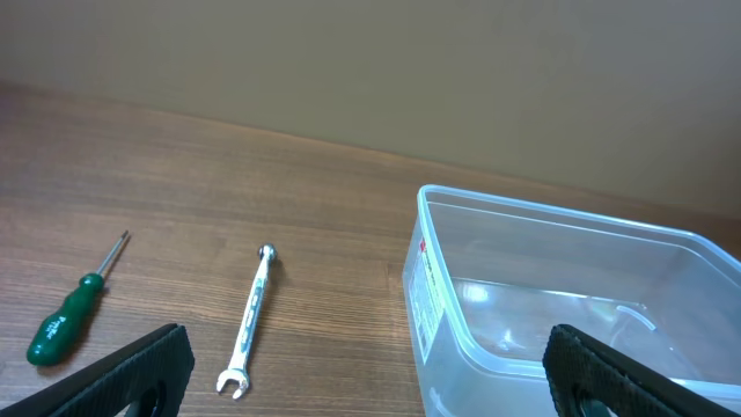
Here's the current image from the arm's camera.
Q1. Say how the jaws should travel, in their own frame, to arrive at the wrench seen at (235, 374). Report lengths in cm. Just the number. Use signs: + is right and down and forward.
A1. (-8.9, 13.4, 10.2)

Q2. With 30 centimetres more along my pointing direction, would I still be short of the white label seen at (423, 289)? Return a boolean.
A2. false

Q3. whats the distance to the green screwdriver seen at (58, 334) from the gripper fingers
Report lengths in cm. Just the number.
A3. 24.9

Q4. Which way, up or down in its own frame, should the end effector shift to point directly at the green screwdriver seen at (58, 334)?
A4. down

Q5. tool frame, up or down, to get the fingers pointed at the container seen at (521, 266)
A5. down

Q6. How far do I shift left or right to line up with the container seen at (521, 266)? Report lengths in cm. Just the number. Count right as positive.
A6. 15.2

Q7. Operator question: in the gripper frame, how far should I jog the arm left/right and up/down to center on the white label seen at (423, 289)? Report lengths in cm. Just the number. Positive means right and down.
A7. (3.8, 10.1)

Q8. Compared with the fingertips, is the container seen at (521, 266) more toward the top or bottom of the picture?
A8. top

